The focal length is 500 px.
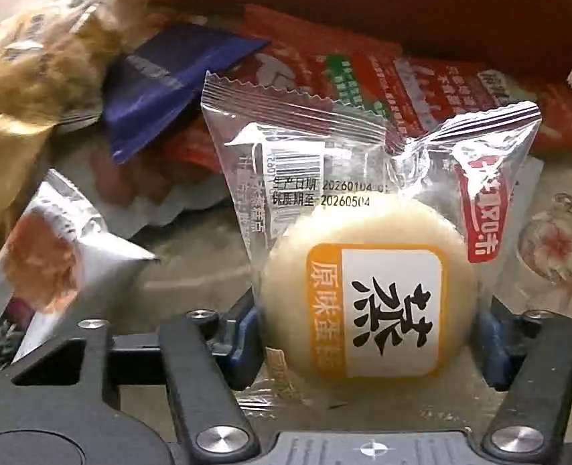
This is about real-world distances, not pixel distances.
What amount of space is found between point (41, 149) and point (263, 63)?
10.3 cm

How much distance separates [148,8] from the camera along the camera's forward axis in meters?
0.273

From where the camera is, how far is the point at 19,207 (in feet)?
0.625

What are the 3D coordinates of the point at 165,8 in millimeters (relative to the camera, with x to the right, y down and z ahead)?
(-77, -131, 273)

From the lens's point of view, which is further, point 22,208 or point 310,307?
point 22,208

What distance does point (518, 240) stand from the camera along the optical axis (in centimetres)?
18.3

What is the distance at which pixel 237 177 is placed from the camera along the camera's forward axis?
117mm

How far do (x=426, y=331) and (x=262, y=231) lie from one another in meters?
0.042

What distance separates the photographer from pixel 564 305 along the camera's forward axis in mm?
168

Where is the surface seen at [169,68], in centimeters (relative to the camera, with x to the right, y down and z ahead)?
(-5.3, -6.9, 20.6)

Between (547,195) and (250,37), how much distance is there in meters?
0.142

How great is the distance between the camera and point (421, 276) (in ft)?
0.322

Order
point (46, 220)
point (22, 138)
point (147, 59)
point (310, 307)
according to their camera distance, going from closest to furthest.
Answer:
point (310, 307), point (46, 220), point (22, 138), point (147, 59)

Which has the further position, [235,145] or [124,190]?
[124,190]

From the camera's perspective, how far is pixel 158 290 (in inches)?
7.62

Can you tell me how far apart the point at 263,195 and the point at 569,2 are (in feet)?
0.507

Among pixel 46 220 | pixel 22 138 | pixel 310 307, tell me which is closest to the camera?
pixel 310 307

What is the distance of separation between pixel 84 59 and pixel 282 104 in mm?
139

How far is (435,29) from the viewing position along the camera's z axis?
8.30 inches

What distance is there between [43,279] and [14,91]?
9.7 centimetres

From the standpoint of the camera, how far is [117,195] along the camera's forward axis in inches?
8.03

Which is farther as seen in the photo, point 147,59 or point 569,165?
point 147,59

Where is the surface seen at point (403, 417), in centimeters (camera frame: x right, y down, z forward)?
(3.4, 5.8, 14.6)
